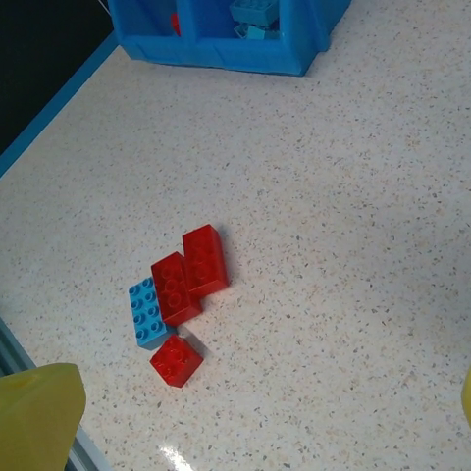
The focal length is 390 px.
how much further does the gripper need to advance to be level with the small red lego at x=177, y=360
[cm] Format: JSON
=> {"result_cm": 17.4}
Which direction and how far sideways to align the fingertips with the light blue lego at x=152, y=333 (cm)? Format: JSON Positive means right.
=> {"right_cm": -10.5}
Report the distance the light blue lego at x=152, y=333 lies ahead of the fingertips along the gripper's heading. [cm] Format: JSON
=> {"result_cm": 20.5}
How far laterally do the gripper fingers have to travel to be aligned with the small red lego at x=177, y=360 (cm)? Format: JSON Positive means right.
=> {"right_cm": -7.7}
